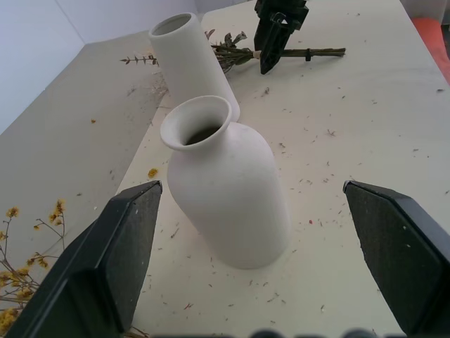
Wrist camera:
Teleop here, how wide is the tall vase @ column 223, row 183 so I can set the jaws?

About 0.071 metres

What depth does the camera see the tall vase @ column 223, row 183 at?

About 0.168 metres

